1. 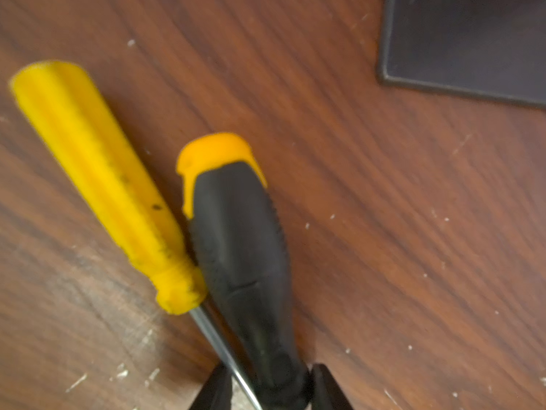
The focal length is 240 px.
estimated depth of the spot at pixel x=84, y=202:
7.6 cm
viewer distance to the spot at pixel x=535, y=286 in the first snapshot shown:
11.8 cm
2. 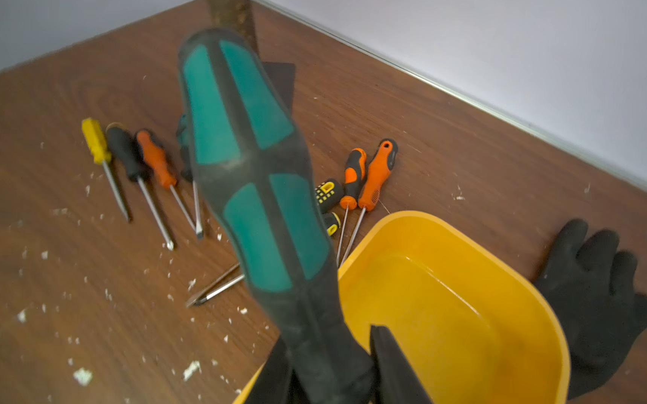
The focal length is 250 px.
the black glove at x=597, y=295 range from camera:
26.0 cm
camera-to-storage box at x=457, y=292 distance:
26.5 cm
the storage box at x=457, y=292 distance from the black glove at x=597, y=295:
14.3 cm
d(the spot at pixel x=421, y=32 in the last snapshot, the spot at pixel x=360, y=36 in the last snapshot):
12.6 cm
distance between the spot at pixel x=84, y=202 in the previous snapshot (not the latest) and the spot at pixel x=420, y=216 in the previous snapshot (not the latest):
12.2 cm
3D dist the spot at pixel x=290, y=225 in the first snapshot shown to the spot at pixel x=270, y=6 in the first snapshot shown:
6.6 cm
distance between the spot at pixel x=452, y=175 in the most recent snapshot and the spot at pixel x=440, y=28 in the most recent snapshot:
24.3 cm
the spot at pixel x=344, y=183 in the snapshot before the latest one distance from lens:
9.3 cm
